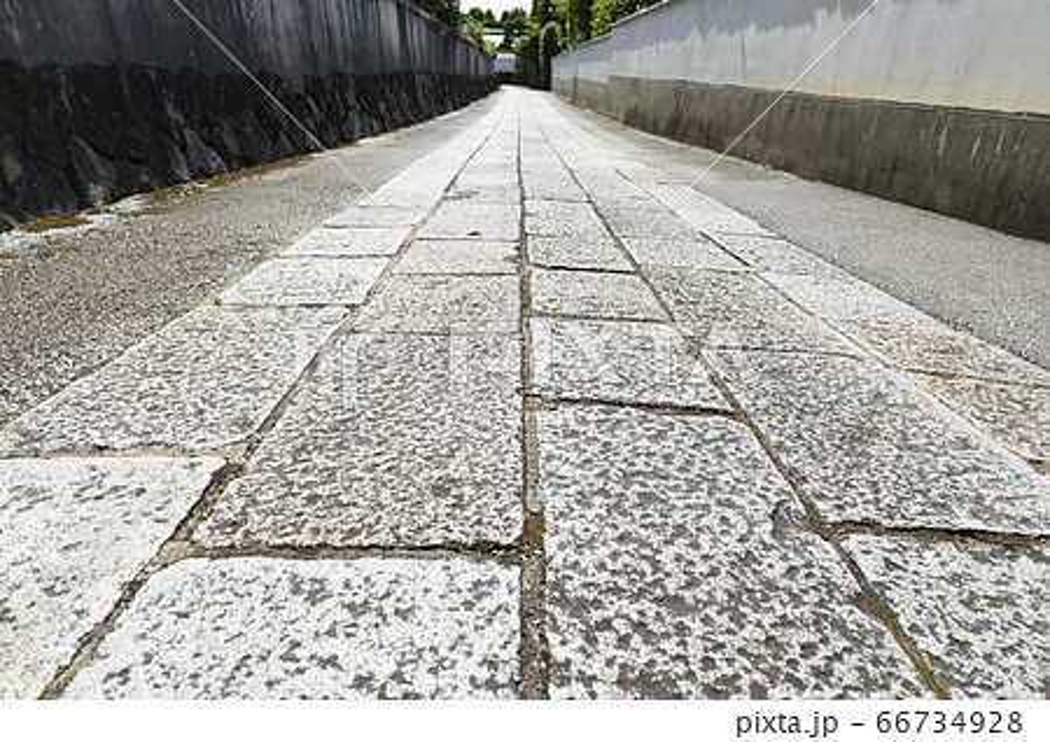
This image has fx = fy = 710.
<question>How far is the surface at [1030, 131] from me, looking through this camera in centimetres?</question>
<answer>Somewhere near 113.0 centimetres.</answer>
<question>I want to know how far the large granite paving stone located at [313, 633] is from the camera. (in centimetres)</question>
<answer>The large granite paving stone located at [313, 633] sits about 76.6 centimetres away.</answer>
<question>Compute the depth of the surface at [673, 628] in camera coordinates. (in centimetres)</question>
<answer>The camera is 77.0 centimetres from the surface at [673, 628].</answer>
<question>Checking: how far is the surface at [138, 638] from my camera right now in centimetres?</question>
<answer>I'd estimate 76.4 centimetres.</answer>
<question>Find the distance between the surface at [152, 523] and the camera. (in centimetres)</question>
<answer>Roughly 79.4 centimetres.</answer>
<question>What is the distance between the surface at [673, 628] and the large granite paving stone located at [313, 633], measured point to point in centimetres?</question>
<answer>I'd say 38.9 centimetres.</answer>
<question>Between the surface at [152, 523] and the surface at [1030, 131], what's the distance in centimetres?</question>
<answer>Roughly 138.4 centimetres.</answer>
